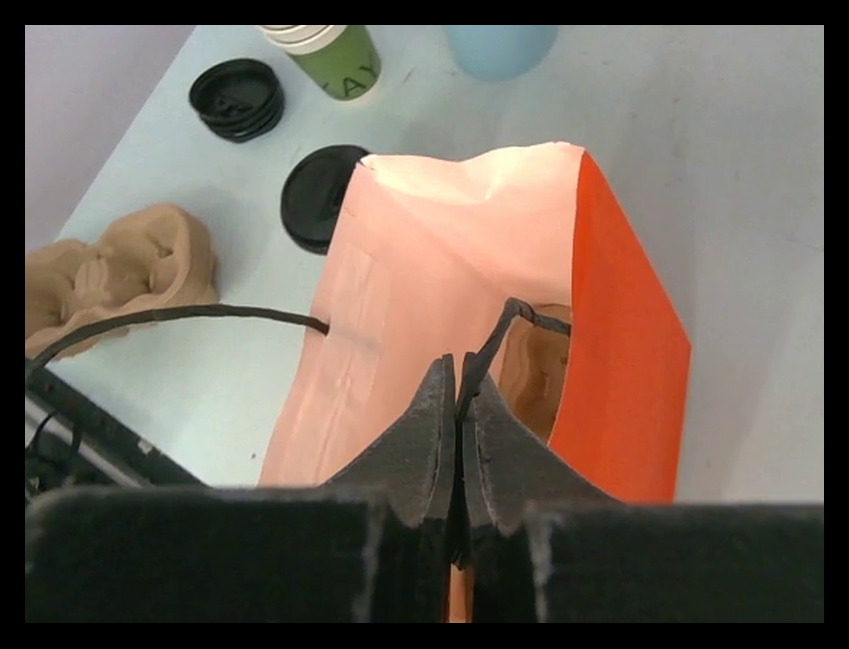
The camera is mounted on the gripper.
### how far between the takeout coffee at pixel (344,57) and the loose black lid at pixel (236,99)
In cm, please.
Roughly 15.6cm.

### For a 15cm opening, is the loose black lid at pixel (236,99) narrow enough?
Yes.

